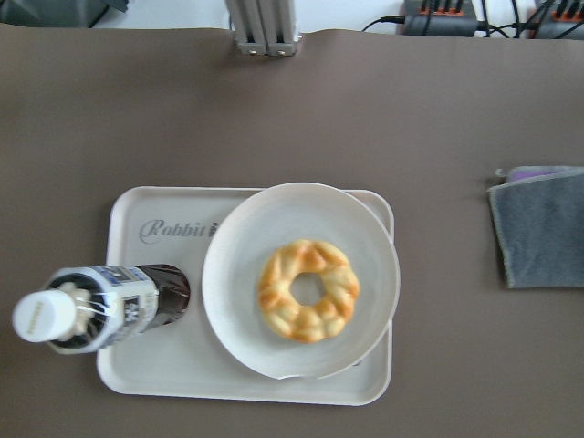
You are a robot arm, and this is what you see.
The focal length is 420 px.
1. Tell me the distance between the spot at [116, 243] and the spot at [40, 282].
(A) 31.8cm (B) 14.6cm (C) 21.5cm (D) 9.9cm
D
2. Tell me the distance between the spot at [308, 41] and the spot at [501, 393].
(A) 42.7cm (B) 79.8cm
A
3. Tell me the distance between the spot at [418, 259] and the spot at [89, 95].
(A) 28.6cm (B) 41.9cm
B
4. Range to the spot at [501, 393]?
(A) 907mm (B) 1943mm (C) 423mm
C
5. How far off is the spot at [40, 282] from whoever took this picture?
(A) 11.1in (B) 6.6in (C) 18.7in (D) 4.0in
C
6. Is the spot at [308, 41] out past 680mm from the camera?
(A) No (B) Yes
A
